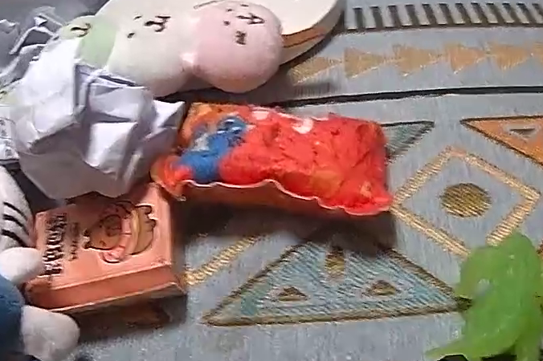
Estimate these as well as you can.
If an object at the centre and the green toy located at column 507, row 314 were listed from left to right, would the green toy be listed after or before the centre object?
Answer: After
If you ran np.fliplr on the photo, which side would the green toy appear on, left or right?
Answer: Left
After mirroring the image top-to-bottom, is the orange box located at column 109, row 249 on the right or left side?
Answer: Left
